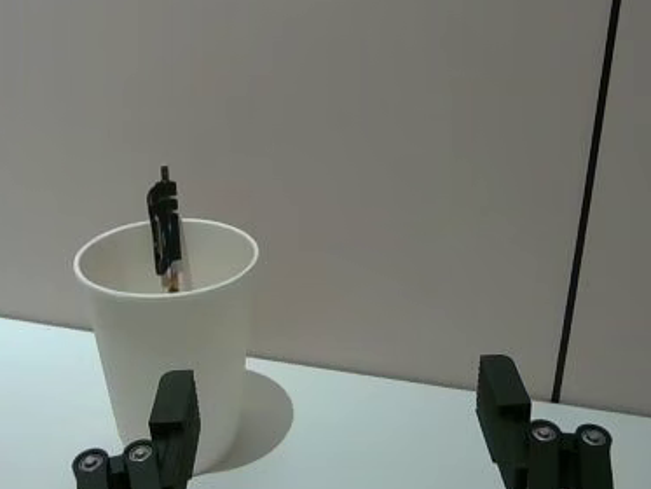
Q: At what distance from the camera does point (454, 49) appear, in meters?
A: 0.345 meters
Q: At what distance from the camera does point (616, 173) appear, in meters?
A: 0.351 meters
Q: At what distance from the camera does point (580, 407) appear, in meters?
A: 0.411 meters
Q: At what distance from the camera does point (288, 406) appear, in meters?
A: 0.415 meters
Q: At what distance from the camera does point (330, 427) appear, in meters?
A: 0.398 meters
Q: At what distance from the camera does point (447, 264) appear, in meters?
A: 0.399 meters
